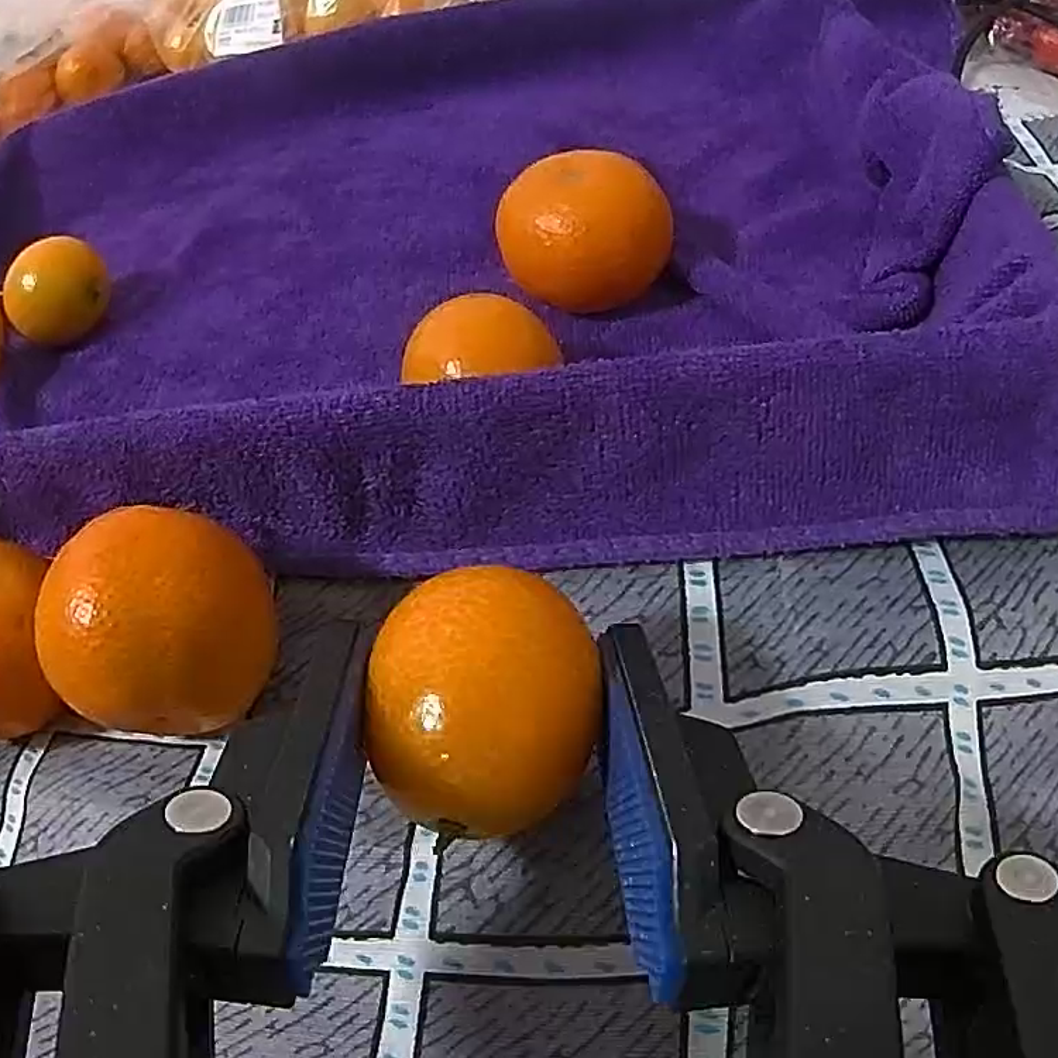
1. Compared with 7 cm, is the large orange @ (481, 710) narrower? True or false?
true
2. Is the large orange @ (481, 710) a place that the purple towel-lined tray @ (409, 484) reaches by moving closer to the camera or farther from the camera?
closer
